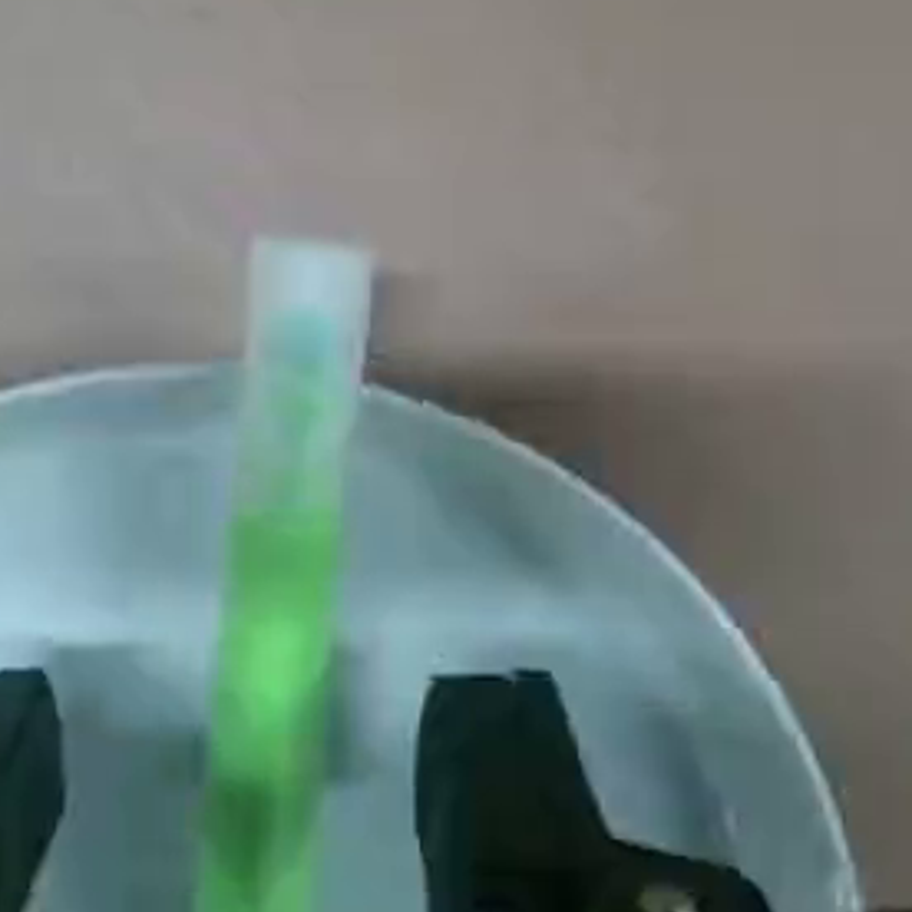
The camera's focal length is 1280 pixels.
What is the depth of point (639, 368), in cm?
19.6
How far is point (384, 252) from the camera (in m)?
0.20
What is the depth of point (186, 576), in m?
0.19
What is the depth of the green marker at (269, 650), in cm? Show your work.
Real size ~ 1.5 cm
Edge pixels: (220, 646), (328, 655)
Size in the image = sqrt((328 - 220)**2 + (655 - 646)**2) = 108 px
Distance from the camera = focal length * real size / size in the image = 1280 * 1.5 / 108 = 17.8 cm
